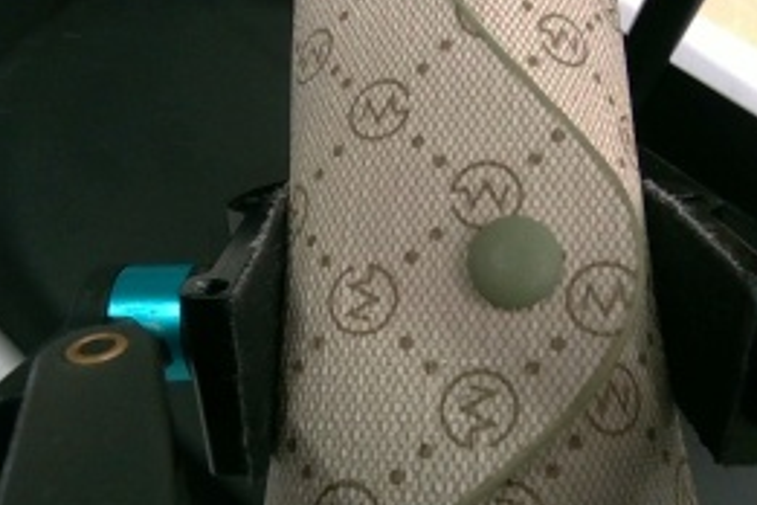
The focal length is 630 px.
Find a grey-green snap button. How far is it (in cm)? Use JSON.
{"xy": [514, 248], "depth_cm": 8.2}
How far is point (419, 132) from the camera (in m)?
0.088
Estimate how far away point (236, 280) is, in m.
0.075
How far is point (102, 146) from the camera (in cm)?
16.4
